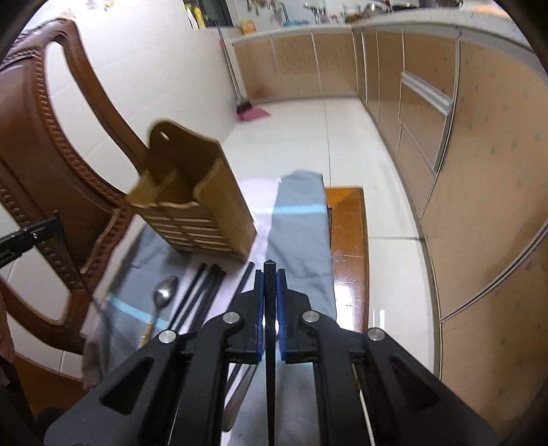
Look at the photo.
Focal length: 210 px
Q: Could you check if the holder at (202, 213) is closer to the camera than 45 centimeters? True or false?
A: True.
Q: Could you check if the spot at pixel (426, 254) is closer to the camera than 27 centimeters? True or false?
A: False.
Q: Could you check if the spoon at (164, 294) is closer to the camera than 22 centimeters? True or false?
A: False.
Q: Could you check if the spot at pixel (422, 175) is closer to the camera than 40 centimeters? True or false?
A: False.
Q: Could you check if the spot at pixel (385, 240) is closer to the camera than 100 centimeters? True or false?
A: True.
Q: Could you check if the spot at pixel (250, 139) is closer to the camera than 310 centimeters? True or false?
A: True.
